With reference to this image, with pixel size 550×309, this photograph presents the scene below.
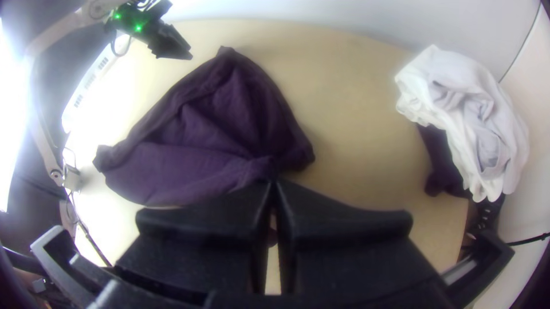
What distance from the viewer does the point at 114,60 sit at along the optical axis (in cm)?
59.5

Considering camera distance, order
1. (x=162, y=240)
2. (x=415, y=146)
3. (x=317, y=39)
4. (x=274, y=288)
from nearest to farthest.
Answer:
1. (x=162, y=240)
2. (x=274, y=288)
3. (x=415, y=146)
4. (x=317, y=39)

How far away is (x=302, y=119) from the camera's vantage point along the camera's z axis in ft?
1.124

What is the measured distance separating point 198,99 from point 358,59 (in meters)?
0.349

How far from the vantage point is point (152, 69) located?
0.491 metres

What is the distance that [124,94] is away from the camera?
470 millimetres

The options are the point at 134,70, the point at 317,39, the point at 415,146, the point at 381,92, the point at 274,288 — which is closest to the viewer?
the point at 274,288

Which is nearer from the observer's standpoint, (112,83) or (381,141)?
(381,141)

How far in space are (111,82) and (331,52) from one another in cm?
74.7

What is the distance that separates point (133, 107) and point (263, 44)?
0.387 metres

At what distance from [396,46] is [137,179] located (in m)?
0.658

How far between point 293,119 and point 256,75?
0.119m

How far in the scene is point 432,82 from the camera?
7.63 inches

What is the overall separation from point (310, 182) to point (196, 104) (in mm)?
249

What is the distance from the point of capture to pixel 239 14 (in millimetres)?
622

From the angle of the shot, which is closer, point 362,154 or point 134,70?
point 362,154

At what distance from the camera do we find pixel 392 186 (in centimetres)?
26.7

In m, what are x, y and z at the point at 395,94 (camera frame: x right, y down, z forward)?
(0.243, -0.075, 0.340)

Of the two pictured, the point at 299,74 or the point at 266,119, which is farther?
the point at 299,74

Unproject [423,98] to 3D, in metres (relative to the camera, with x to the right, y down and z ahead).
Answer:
(0.231, -0.052, 0.240)

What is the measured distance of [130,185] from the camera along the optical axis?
290mm

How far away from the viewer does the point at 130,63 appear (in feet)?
1.786

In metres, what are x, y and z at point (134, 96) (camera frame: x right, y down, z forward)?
(-0.399, -0.098, 0.450)
